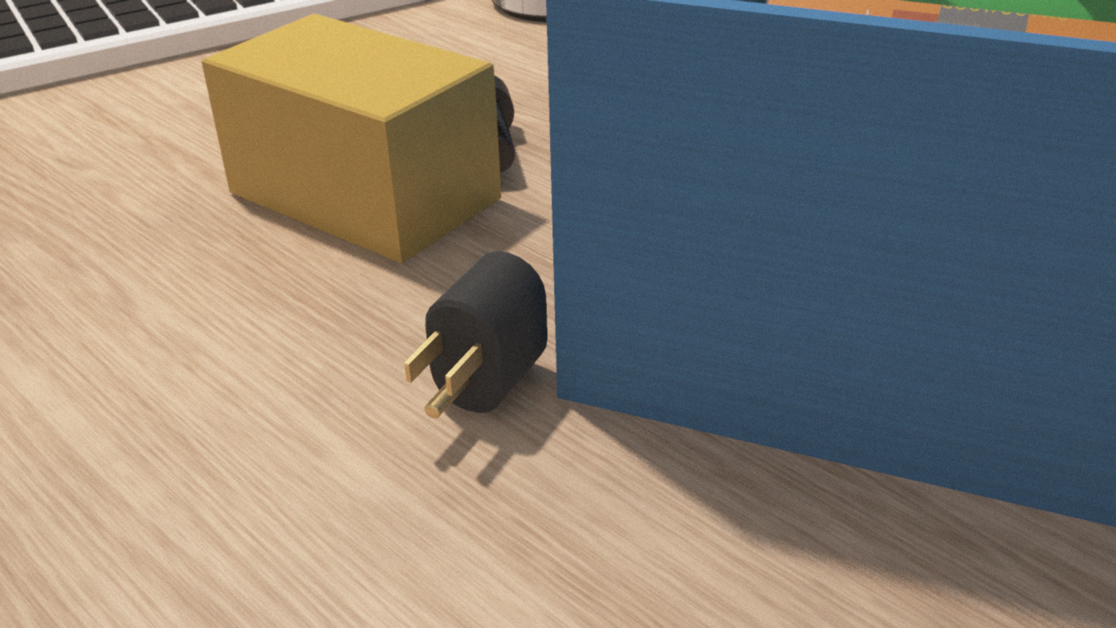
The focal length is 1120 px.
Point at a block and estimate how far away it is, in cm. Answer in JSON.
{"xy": [357, 132], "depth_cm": 36.3}
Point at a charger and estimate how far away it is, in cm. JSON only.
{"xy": [483, 335], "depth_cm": 29.8}
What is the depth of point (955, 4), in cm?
40.8
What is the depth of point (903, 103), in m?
0.239
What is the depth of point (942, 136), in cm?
24.0
